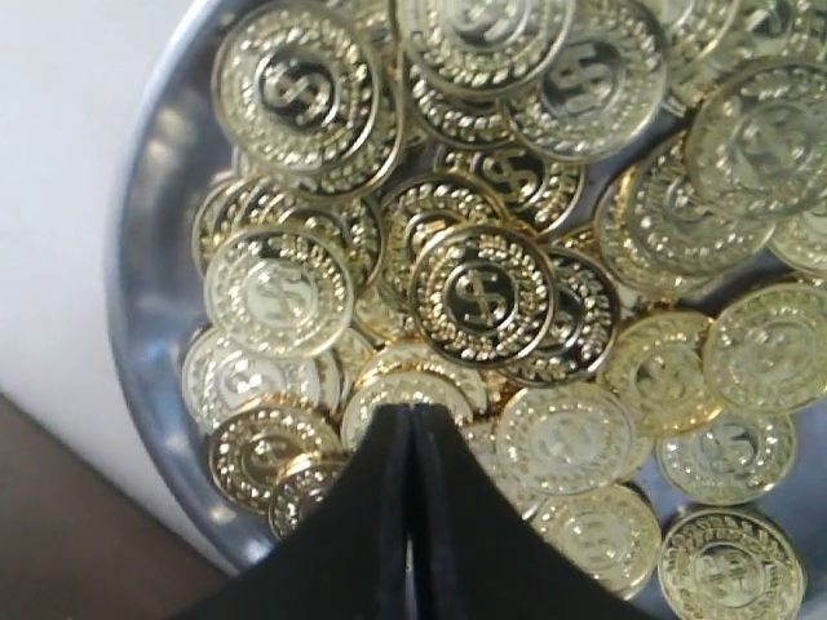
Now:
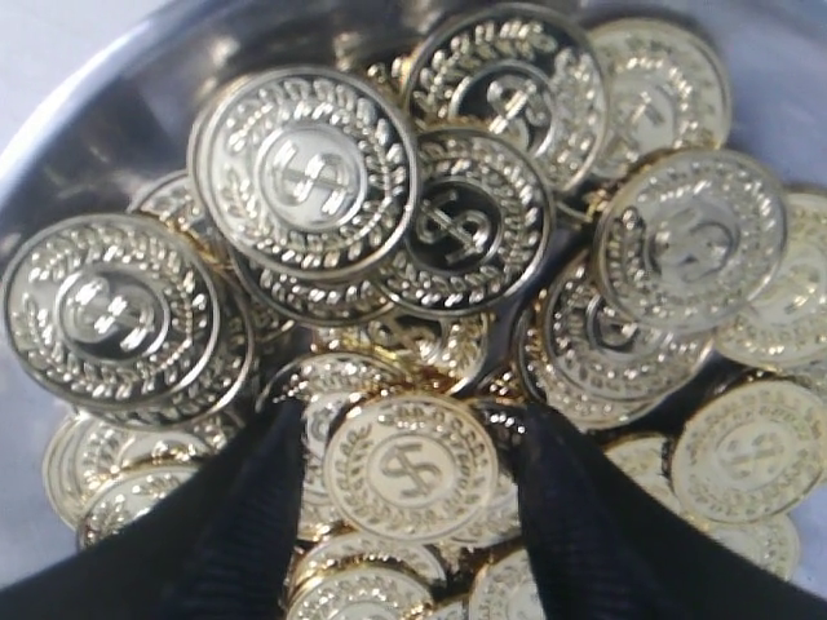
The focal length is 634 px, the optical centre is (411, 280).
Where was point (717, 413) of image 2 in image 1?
[757, 304]
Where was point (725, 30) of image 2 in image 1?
out of view
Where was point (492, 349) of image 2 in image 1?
[580, 208]
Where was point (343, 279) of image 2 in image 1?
[483, 100]
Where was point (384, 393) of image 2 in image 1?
[480, 222]
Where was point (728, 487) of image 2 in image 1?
[750, 375]
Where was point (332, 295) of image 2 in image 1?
[465, 119]
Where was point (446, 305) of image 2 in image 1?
[557, 149]
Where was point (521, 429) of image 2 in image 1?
[587, 279]
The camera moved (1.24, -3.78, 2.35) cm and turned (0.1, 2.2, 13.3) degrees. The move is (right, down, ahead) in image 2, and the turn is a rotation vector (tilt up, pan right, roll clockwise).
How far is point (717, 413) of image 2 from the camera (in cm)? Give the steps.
Match in image 1: (757, 304)
Lens distortion: small
With the camera's turn undone = (757, 304) rotated by (-0.1, -2.2, -13.3) degrees = (723, 229)
Disparity in y = 229 − 413 = -184 px
Pixels from centre = 229 − 280 = -51 px
Depth = (focal length × move down − pixels from centre × move ahead) / disparity = (634 × (-3.78) − (-51) × 2.35) / (-184) = (-2396.52 − (-119.85)) / (-184) = -2276.67 / (-184) = 12.4 cm
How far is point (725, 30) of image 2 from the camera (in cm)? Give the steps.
Match in image 1: out of view, so can't triangulate
Estimated depth ≈ 10.2 cm
